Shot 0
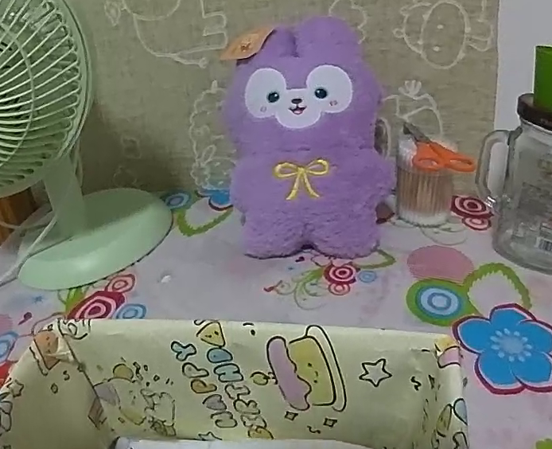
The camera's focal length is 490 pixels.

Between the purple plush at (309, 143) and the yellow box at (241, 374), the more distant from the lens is the purple plush.
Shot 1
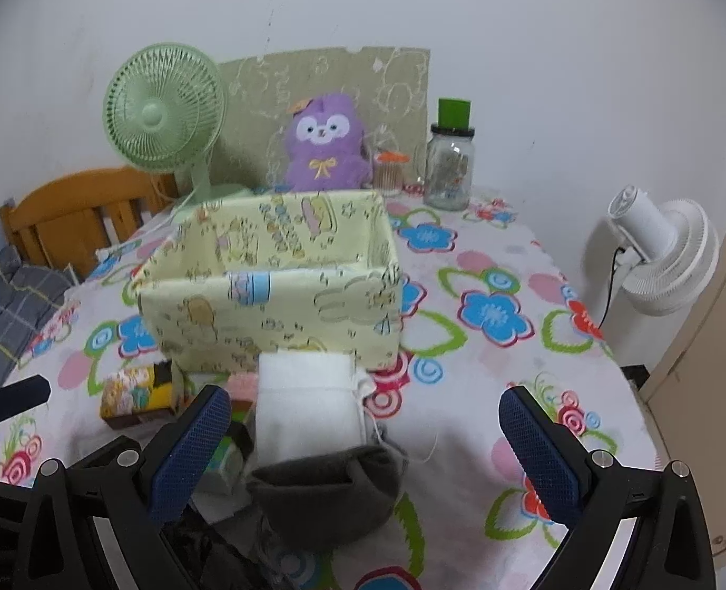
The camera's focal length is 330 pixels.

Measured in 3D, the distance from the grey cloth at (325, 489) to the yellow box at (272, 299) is 12 cm.
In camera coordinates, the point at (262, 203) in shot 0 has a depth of 41 cm.
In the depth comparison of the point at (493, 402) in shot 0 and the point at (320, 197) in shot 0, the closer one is the point at (493, 402) in shot 0.
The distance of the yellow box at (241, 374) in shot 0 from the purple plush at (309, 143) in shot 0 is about 23 cm.
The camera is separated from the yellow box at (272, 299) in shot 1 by 20 cm.
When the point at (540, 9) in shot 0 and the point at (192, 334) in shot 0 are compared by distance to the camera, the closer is the point at (192, 334) in shot 0.
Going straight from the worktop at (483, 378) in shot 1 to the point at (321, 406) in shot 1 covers 14 cm.
